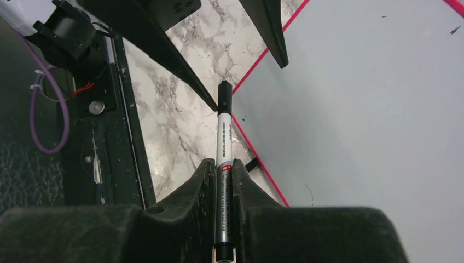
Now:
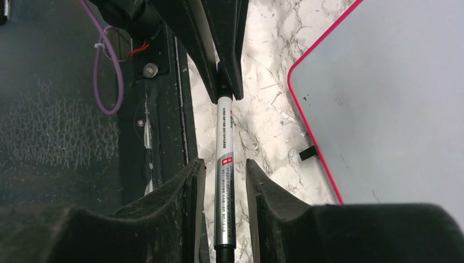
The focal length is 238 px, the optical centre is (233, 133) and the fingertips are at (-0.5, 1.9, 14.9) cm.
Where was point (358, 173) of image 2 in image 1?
[293, 173]
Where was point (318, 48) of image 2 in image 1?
[248, 78]
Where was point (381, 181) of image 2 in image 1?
[311, 176]
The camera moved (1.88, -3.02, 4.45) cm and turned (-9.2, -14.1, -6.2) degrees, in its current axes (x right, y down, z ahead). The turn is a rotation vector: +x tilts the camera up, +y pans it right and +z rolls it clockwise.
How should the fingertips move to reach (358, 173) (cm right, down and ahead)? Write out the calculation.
In image 1: (293, 173)
Lens distortion: small
Without the rotation = (293, 173) rotated by (9.2, 14.1, 6.2) degrees = (356, 146)
Shift in y = 146 - 173 = -27 px
Pixels from centre = 146 - 133 = 13 px
Depth = (focal length · move down - pixels from centre · move ahead) / shift = (238 · (-3.02) - 13 · 4.45) / (-27) = (-718.76 - 57.85) / (-27) = -776.61 / (-27) = 28.8 cm
Right of the camera ≈ 15.3 cm
Down from the camera ≈ 5.0 cm
From the fingertips = (right, down, depth) - fingertips = (15.3, 5.0, 28.8) - (-0.5, 1.9, 14.9) = (15.8, 3.1, 13.9) cm
Between the fingers? no
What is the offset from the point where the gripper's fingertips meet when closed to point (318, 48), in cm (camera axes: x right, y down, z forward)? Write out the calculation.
In image 1: (248, 78)
Lens distortion: small, but there's too little parallax to triangulate reliably
Estimated depth ≈ 30.4 cm
Right of the camera = (x - centre x) · depth / focal length = (318 - 233) · 30.4 / 238 = 10.9 cm
Down from the camera = (y - centre y) · depth / focal length = (48 - 133) · 30.4 / 238 = -10.9 cm
From the fingertips = (right, down, depth) - fingertips = (10.9, -10.9, 30.4) - (-0.5, 1.9, 14.9) = (11.4, -12.8, 15.5) cm
Between the fingers? no
